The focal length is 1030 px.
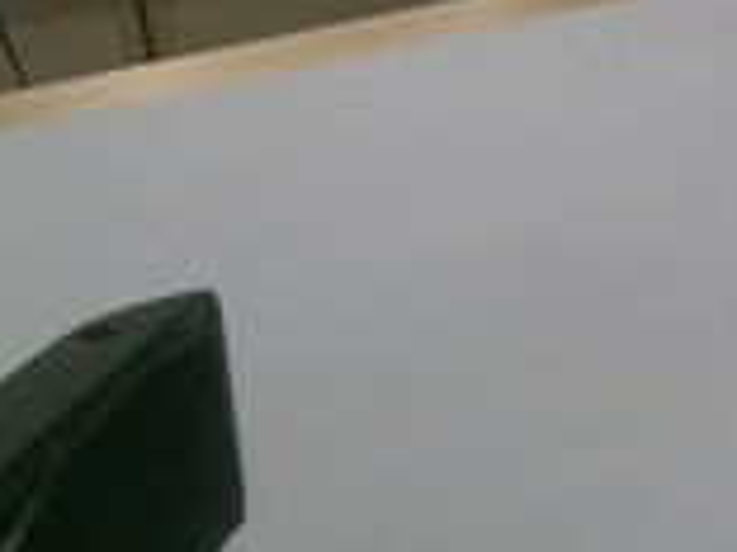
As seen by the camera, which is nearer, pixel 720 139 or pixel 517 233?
pixel 517 233

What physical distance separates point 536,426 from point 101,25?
1403mm

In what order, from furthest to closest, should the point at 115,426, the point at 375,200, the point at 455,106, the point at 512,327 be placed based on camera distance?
the point at 455,106 > the point at 375,200 > the point at 512,327 > the point at 115,426

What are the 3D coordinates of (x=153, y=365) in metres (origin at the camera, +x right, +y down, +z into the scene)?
(-0.016, 0.007, 0.084)

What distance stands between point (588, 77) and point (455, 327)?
194 mm

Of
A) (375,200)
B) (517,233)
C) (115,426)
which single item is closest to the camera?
(115,426)

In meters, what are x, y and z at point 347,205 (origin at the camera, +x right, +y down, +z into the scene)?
(-0.006, -0.025, 0.370)

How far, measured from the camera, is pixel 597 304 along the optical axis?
306 mm

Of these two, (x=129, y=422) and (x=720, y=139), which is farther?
(x=720, y=139)

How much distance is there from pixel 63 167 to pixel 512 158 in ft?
0.541

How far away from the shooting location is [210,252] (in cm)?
35.2

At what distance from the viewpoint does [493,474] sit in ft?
0.829

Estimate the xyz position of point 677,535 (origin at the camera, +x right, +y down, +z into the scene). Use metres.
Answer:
(0.071, 0.060, 0.228)

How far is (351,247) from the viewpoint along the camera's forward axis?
346 millimetres

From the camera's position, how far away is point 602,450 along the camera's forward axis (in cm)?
25.4

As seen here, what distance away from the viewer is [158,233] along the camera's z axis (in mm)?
364

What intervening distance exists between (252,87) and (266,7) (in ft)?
4.068

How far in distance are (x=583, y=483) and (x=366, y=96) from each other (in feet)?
0.796

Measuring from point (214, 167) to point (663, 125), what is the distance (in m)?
0.175

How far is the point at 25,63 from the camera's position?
5.013 feet

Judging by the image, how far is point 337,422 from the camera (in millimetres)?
275

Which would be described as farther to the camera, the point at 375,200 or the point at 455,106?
the point at 455,106

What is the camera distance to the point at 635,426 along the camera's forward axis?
25.9cm
